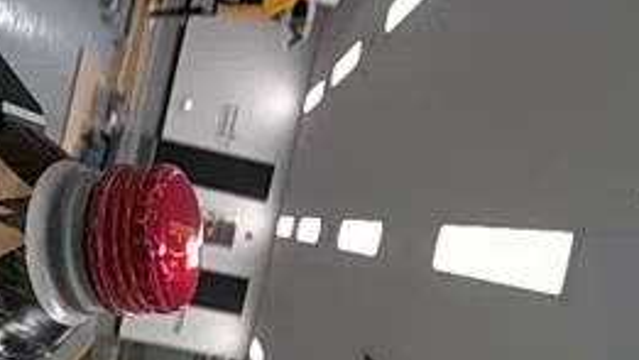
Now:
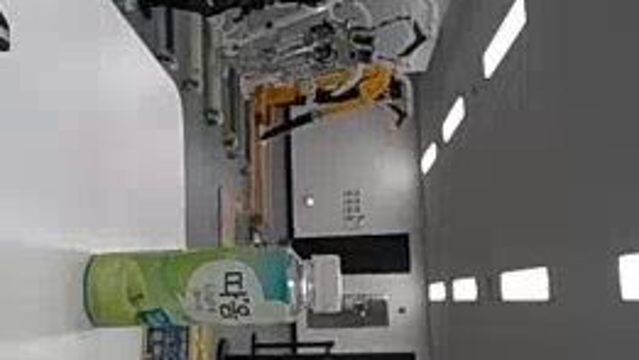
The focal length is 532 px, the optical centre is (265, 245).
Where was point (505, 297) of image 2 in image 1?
[339, 245]
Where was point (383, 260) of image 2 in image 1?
[244, 183]
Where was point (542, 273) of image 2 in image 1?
[378, 227]
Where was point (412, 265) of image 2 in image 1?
[270, 195]
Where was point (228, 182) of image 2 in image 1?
[94, 47]
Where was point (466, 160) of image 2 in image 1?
[345, 108]
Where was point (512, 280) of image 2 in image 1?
[351, 229]
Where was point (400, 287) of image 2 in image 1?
[253, 213]
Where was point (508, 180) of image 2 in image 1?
[375, 135]
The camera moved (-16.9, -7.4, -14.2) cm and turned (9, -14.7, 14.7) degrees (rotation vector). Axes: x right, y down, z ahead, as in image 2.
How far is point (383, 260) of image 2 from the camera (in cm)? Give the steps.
In image 1: (244, 183)
Lens distortion: small
Corrected for the turn = (244, 183) rotated by (-9, 14.7, -14.7) degrees = (376, 256)
Disparity in x = 376 - 383 = -7 px, too small to triangulate
Estimated depth: about 1005.4 cm
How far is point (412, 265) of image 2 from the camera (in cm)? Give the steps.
In image 1: (270, 195)
Lens distortion: small
Corrected for the turn = (270, 195) rotated by (-9, 14.7, -14.7) degrees = (406, 260)
Disparity in x = 406 - 412 = -6 px, too small to triangulate
Estimated depth: about 994.0 cm
